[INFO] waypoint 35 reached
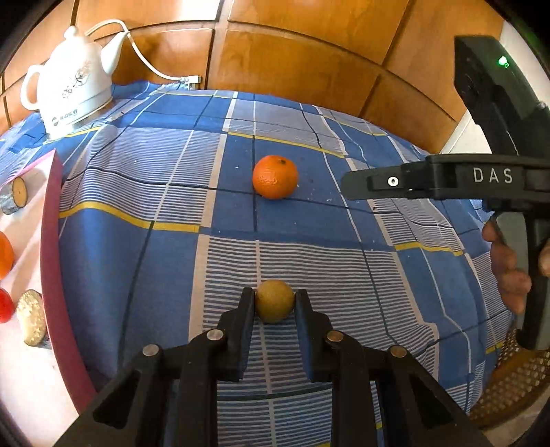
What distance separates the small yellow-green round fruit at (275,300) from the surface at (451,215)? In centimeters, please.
38.2 cm

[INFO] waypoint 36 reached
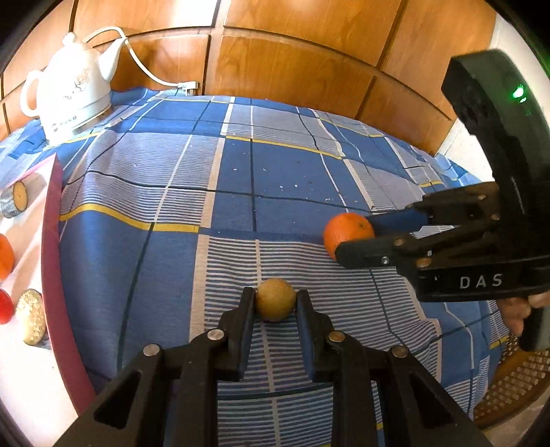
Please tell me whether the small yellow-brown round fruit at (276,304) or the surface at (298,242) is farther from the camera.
The surface at (298,242)

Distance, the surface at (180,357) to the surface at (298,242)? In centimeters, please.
11.9 cm

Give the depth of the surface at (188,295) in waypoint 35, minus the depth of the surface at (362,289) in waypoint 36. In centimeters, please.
-3.4 cm

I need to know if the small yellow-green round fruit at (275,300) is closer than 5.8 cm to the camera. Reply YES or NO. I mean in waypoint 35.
NO

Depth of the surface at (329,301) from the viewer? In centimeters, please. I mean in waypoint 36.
13.7 cm

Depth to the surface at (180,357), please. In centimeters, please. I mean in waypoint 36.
6.6 cm

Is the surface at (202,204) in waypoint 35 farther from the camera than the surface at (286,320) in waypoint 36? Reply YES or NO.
YES

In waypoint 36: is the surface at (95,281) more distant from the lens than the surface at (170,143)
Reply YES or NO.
NO

